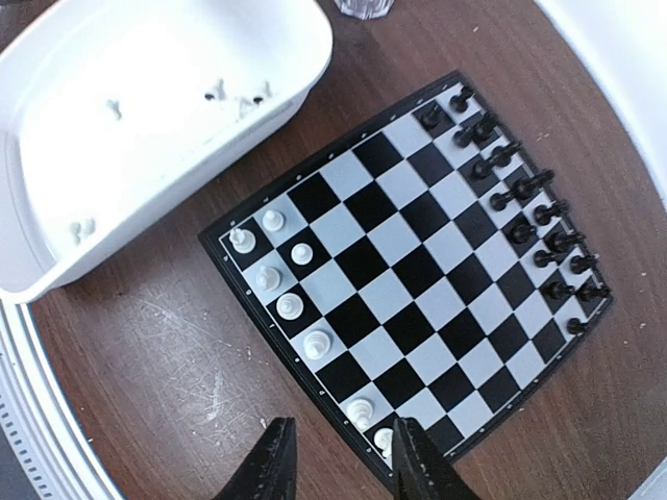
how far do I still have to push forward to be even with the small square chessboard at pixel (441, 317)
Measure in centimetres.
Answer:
around 16 centimetres
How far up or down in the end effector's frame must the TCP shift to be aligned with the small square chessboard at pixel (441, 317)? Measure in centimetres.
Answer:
down 7 centimetres
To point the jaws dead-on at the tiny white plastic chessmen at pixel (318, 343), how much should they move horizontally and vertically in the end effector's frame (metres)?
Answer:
left 0.02 metres / down 0.08 metres
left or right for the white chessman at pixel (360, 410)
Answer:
right
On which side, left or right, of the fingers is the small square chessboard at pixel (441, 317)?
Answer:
right
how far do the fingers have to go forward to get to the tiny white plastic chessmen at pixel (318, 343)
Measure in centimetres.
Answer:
around 15 centimetres
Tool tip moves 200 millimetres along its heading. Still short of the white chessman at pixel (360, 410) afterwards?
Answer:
nope
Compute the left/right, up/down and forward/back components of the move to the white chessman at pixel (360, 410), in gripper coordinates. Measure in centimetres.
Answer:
right 1 centimetre / down 13 centimetres / forward 12 centimetres
